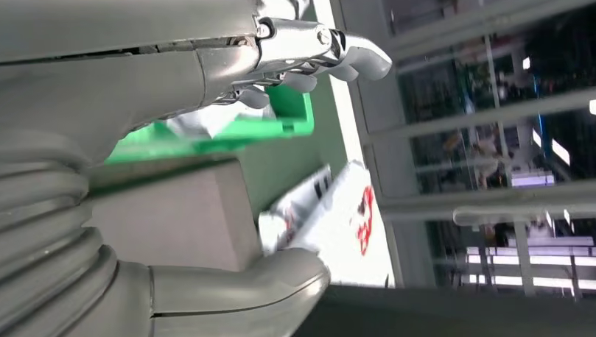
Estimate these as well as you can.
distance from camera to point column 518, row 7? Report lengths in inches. It's roughly 80.7 in from the lens.
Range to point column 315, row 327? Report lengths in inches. Approximately 12.3 in.
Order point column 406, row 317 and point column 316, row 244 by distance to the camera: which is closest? Pretty sure it's point column 406, row 317.
